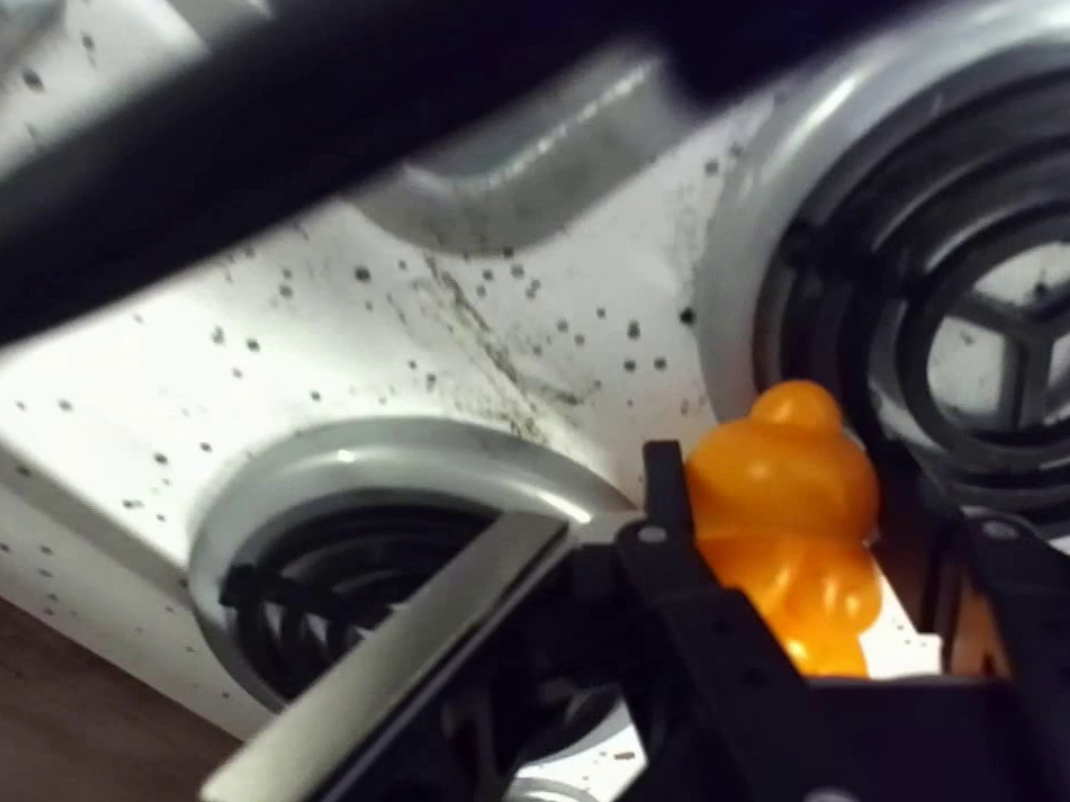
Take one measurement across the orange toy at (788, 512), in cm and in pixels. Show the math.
Physical size ≈ 4.6 cm
Edge pixels: (736, 421), (861, 638)
Size in pixels = sqrt((861 - 736)^2 + (638 - 421)^2) = 250 px
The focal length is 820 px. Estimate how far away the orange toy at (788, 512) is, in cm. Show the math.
Depth = focal length * physical size / size in pixels = 820 * 4.6 / 250 = 15.1 cm
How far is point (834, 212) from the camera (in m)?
0.151
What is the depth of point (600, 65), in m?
0.148
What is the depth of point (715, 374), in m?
0.177
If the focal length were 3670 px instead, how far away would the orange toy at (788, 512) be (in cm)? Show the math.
Depth = focal length * physical size / size in pixels = 3670 * 4.6 / 250 = 67.5 cm
